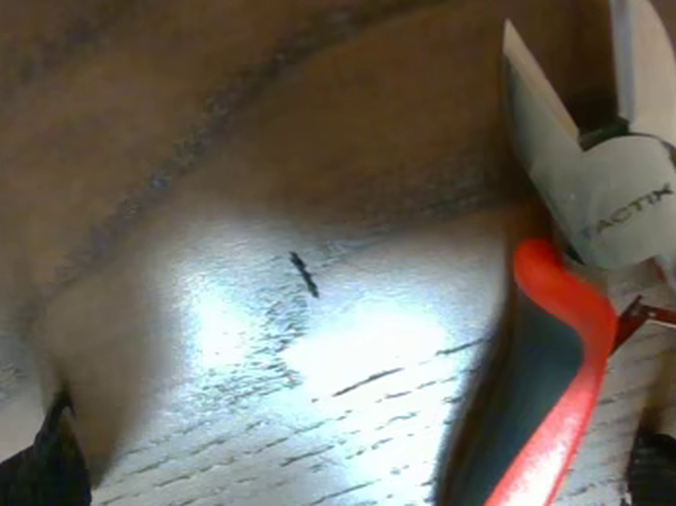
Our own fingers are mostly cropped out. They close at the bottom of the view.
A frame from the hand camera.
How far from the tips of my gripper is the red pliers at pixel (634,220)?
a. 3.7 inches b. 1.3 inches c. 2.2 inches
c.
